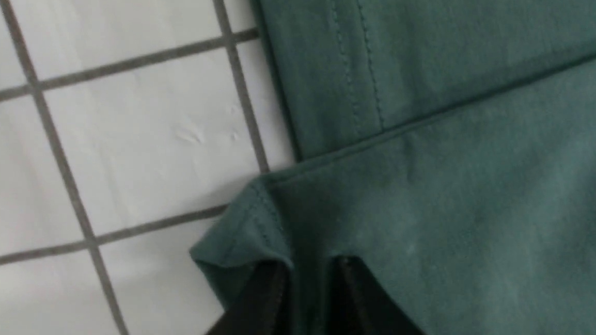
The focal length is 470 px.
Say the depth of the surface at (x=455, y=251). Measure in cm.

11.8

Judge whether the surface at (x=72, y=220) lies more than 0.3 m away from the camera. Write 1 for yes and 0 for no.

0

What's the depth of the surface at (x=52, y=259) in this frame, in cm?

12.5

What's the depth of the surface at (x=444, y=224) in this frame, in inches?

4.6

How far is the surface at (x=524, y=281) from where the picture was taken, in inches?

4.7

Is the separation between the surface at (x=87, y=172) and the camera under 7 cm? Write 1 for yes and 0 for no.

0

